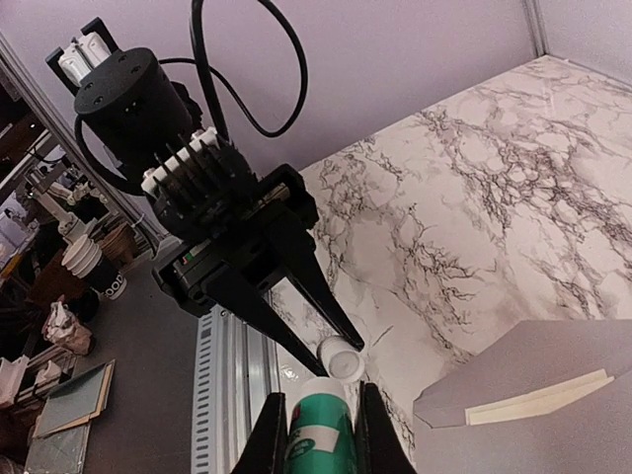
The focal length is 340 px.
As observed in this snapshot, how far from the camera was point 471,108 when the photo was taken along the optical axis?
538mm

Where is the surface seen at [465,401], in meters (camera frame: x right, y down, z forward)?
(0.131, 0.138, 0.239)

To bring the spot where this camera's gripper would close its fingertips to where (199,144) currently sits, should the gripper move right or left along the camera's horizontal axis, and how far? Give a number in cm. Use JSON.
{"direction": "left", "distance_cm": 3.7}

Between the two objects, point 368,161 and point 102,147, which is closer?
point 368,161

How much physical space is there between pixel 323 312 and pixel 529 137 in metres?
0.442

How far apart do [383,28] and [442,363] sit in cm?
59.3

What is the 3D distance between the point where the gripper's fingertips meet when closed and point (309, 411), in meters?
0.017

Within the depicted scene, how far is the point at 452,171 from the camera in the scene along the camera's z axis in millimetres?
450

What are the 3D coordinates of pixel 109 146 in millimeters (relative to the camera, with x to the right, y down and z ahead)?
(-117, -52, 172)

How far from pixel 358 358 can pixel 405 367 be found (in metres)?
0.155

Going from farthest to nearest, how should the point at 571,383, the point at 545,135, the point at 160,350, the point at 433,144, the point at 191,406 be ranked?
the point at 433,144 > the point at 160,350 > the point at 545,135 > the point at 191,406 > the point at 571,383

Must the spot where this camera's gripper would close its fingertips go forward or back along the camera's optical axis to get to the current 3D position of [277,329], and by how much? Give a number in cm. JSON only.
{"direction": "forward", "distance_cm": 6.7}

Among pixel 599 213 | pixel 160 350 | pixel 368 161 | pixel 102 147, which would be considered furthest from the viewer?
pixel 102 147

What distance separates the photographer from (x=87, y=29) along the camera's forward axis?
12.68 inches

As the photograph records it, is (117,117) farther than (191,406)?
No

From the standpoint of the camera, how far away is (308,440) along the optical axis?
0.219 ft

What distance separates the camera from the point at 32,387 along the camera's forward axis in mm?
557

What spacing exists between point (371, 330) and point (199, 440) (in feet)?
0.775

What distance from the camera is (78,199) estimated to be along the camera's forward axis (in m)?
1.086

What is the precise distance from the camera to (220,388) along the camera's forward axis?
37.4cm

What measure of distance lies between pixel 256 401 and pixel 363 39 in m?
0.627

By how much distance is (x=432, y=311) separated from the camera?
1.046 ft

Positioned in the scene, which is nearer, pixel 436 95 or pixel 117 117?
pixel 117 117

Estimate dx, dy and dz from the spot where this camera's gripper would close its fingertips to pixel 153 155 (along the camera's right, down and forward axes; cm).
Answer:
(-9.2, -9.9, 9.0)

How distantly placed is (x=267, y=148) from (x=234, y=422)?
52.3 cm

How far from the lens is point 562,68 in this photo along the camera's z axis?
493mm

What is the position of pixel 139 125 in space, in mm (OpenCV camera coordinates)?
(-92, -60, 165)
